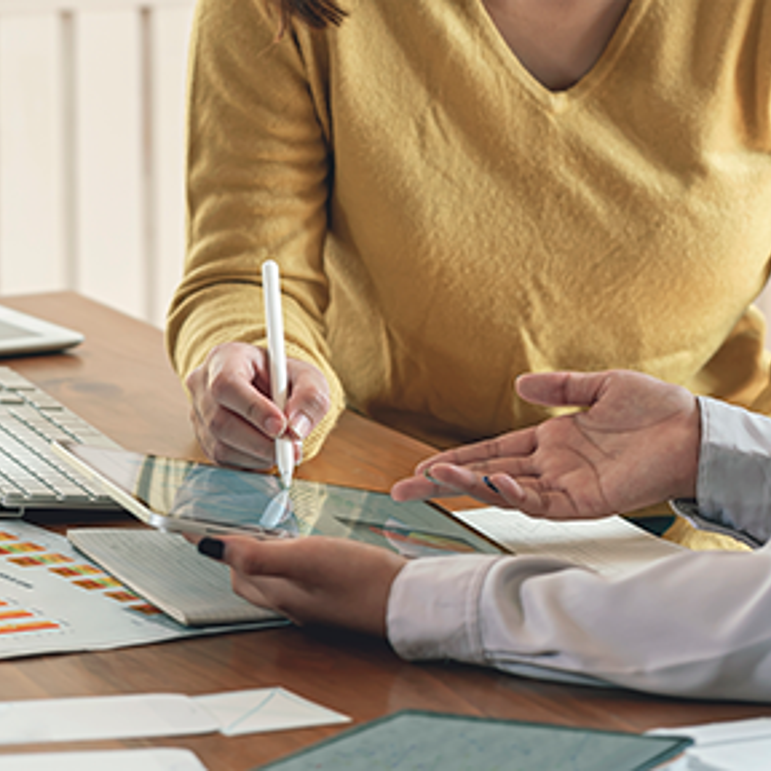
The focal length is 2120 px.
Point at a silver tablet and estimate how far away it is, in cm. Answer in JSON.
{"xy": [263, 501], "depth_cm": 114.0}
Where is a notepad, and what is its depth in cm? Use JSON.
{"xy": [169, 576], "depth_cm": 107.8}
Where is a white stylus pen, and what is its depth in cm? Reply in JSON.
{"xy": [277, 365], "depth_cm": 125.0}
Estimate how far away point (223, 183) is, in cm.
144.2
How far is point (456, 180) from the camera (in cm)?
141.9
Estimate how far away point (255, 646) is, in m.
1.006
